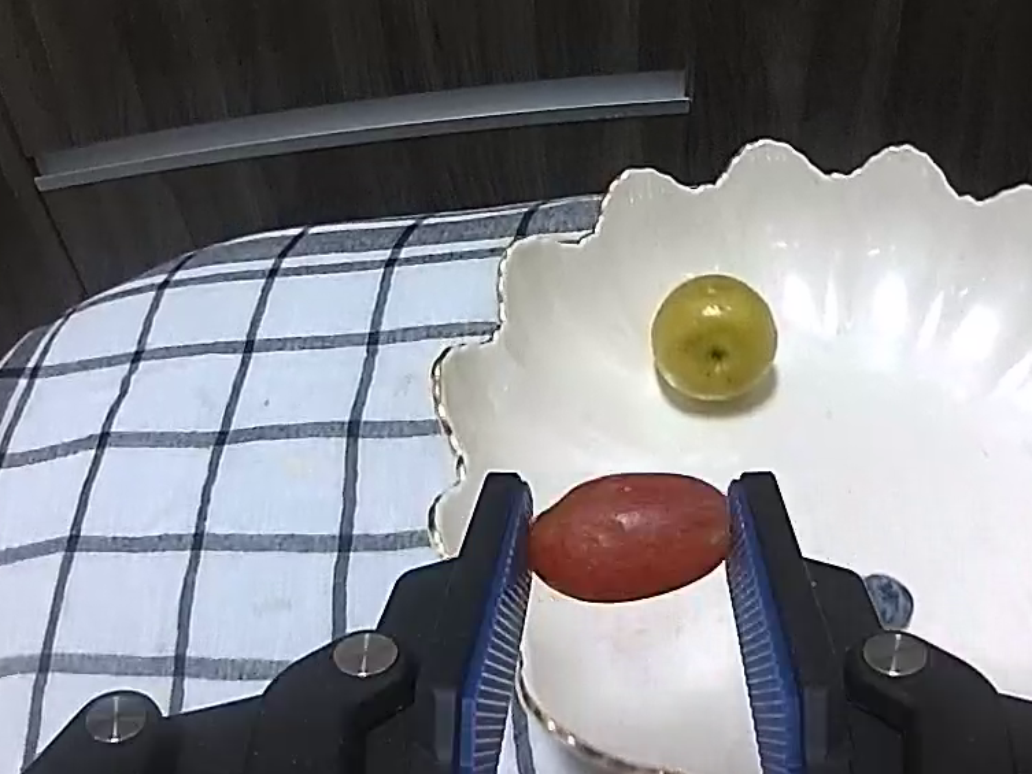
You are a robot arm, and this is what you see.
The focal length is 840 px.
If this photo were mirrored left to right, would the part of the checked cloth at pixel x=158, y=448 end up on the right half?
yes
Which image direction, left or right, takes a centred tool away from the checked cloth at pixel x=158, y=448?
right
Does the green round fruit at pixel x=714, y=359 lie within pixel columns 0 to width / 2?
no
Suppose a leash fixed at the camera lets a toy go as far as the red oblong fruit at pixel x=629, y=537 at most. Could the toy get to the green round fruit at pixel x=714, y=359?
no
